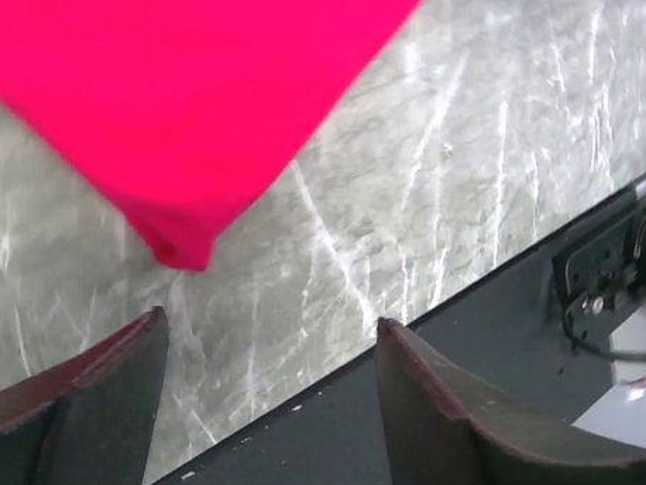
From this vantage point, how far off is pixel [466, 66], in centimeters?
Roughly 29.2 cm

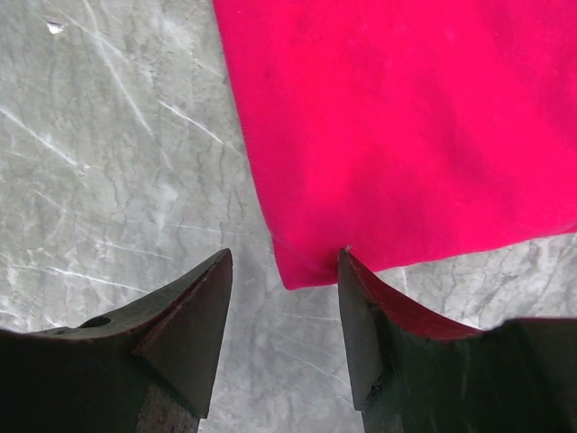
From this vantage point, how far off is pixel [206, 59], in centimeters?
Roughly 14.2 cm

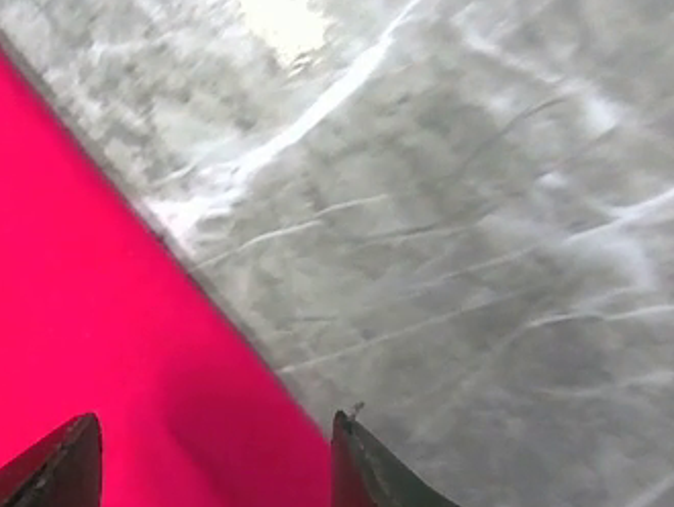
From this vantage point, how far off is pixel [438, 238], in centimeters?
Roughly 16.8 cm

